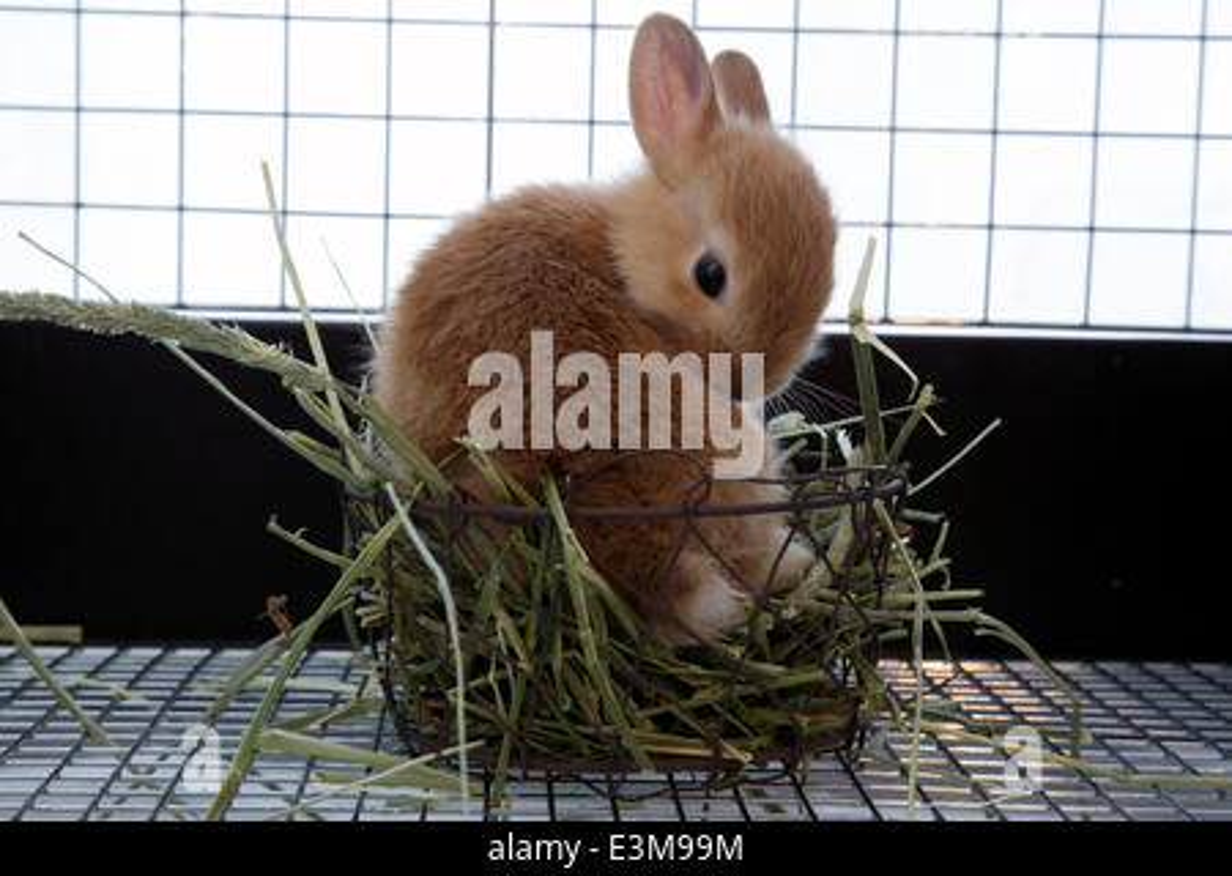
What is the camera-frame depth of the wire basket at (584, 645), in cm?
38.3
